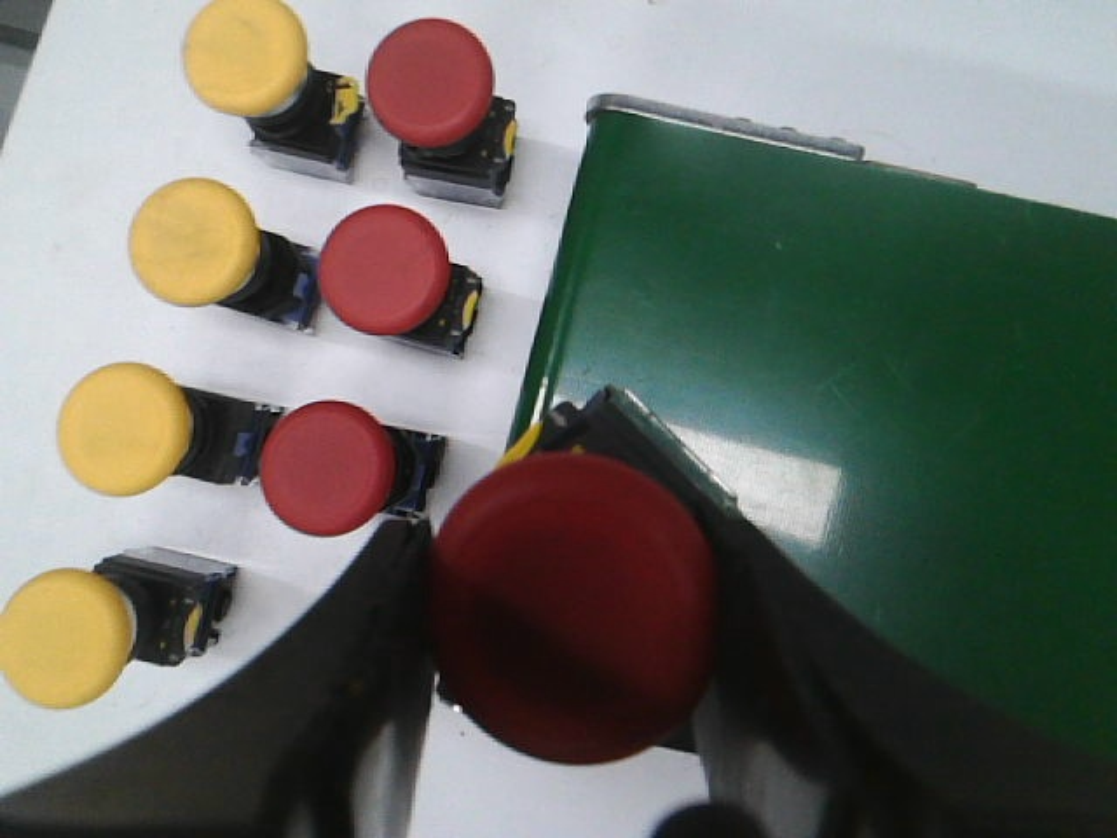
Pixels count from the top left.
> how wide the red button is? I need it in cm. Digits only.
3.6
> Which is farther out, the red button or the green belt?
green belt
